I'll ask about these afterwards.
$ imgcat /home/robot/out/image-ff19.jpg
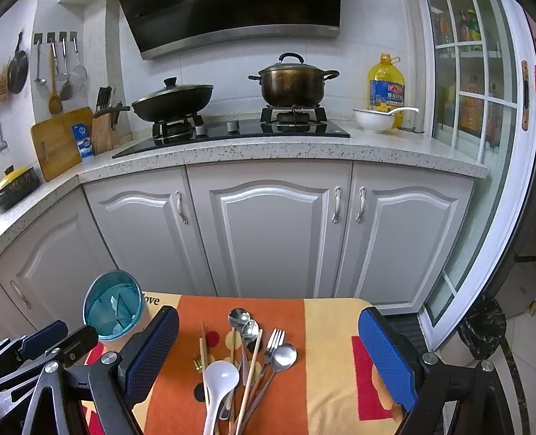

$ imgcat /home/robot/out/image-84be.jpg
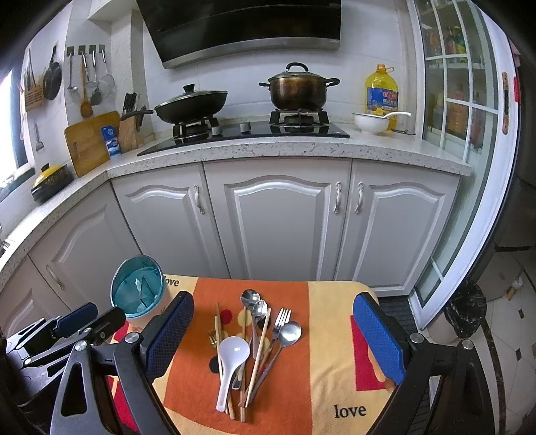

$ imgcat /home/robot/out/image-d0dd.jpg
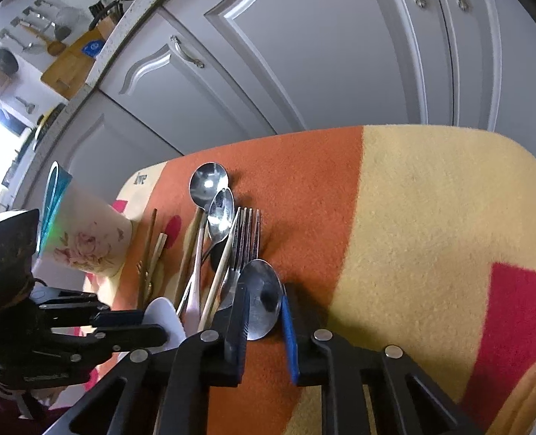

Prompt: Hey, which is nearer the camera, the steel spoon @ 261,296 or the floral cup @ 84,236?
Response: The steel spoon.

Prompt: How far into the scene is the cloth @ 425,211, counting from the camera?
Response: Its depth is about 0.105 metres.

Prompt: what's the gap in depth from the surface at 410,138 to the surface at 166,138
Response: Roughly 0.654 metres farther from the camera.

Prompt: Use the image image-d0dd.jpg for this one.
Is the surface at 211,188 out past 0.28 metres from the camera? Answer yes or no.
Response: no

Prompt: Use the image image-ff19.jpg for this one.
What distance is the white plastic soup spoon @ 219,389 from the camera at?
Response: The depth is 0.274 metres.

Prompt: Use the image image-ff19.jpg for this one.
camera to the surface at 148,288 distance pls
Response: The camera is 0.895 metres from the surface at 148,288.

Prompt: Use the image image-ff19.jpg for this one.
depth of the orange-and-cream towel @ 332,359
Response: It's roughly 0.326 metres from the lens.

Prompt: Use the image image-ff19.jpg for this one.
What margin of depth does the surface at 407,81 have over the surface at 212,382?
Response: I'd say 0.534 metres.

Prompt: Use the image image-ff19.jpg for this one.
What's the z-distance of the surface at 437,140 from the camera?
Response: About 0.734 metres.

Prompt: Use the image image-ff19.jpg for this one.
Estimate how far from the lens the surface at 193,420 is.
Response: Maybe 0.235 metres.

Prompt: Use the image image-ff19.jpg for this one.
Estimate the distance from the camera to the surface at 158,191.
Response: Somewhere near 0.648 metres.

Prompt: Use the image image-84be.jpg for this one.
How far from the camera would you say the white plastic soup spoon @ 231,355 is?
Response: Looks like 0.313 metres.

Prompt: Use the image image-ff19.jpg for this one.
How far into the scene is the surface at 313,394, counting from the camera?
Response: 0.272 metres from the camera.

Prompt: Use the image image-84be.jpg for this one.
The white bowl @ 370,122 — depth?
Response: Roughly 0.588 metres.

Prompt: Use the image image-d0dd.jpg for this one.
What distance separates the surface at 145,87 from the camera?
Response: Estimated at 0.516 metres.

